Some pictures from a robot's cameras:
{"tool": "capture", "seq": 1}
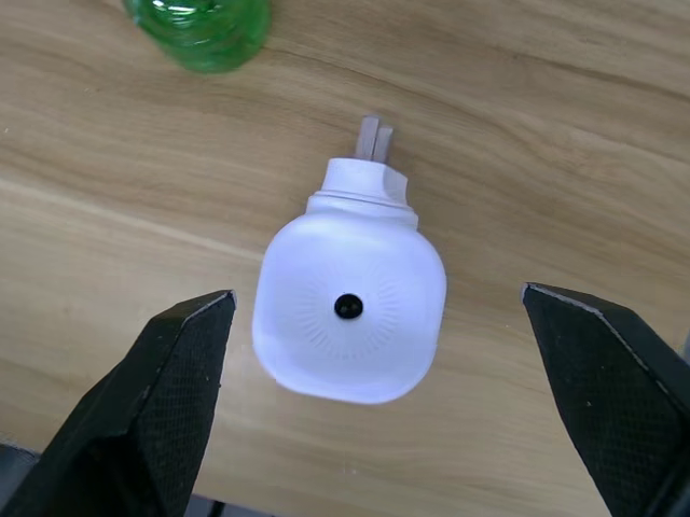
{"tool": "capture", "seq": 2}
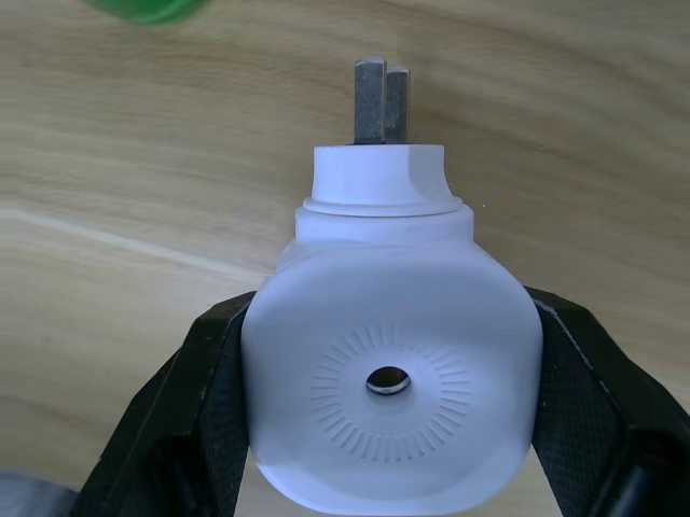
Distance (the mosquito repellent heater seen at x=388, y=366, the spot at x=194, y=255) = 9.1 centimetres
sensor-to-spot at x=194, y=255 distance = 14.2 centimetres
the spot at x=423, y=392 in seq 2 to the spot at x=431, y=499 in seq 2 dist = 2.1 centimetres
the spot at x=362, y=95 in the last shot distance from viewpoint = 8.4 centimetres
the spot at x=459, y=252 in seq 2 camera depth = 7.5 centimetres
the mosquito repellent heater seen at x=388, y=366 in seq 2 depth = 7.7 centimetres
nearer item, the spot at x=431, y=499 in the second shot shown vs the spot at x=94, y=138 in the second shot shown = the spot at x=431, y=499 in the second shot shown
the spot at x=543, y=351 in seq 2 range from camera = 7.9 centimetres
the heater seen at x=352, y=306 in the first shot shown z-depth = 11.5 centimetres
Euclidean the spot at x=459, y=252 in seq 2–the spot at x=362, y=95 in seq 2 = 3.7 centimetres
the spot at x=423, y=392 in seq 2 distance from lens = 7.8 centimetres
